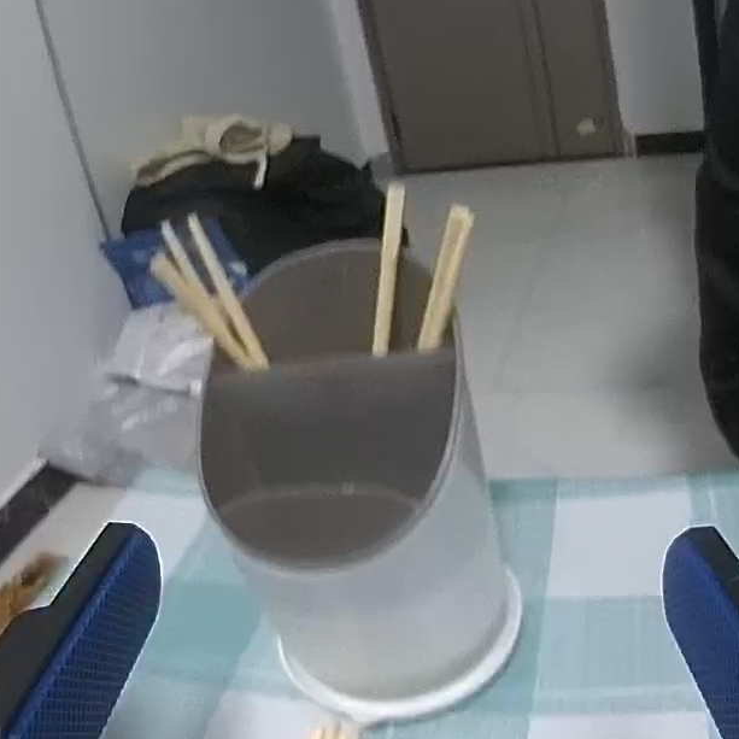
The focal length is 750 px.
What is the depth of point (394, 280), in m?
0.301
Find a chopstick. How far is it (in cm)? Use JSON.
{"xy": [446, 261], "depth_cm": 26.9}
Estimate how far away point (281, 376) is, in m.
0.294
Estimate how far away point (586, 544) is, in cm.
36.8
